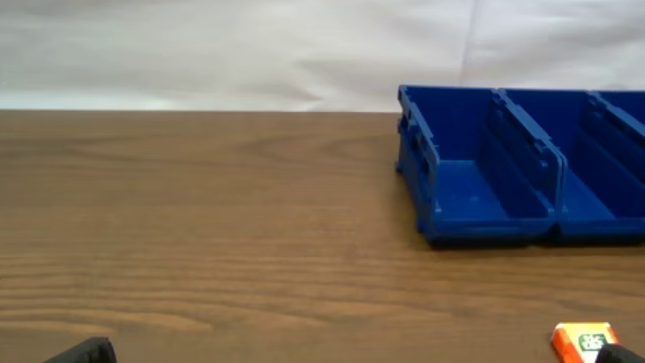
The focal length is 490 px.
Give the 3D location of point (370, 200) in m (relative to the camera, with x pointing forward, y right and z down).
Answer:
(0.460, 0.046, 0.018)

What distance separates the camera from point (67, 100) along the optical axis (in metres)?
0.62

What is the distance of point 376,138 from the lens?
57.4cm

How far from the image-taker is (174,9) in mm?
578

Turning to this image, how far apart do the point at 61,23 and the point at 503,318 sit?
56.7 centimetres

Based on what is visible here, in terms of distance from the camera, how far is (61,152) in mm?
521

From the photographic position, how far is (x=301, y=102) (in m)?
0.63

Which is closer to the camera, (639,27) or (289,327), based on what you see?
(289,327)

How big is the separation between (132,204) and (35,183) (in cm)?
10.3

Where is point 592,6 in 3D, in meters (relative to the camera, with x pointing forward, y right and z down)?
(0.591, 0.336, -0.217)

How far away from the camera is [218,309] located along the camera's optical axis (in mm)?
337

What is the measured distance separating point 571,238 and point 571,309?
81 mm

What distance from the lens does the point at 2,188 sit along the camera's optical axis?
458 millimetres

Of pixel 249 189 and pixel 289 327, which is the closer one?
pixel 289 327

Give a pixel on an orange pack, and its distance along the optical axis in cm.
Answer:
(582,357), 28.5 cm

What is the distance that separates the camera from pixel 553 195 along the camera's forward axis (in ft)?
1.23

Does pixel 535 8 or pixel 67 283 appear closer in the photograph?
pixel 67 283

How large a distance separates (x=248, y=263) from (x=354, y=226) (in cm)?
9.9
